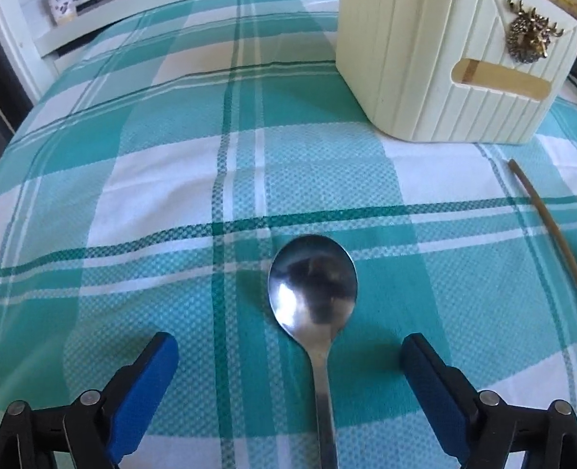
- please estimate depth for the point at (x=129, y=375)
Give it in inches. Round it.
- 3 inches.
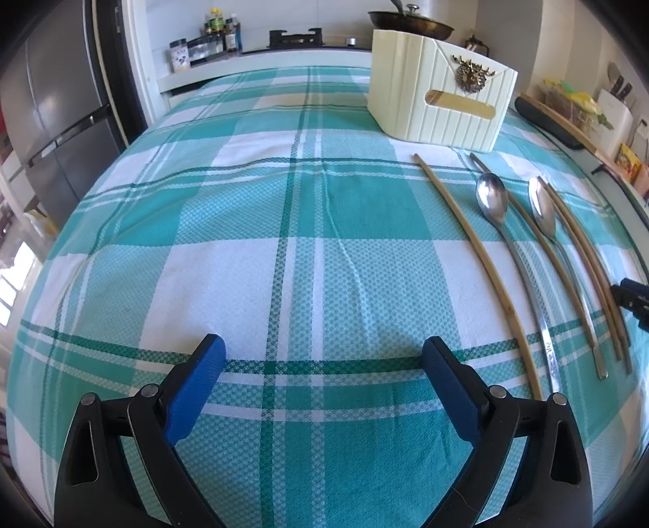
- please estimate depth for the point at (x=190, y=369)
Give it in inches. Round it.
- 3 inches.
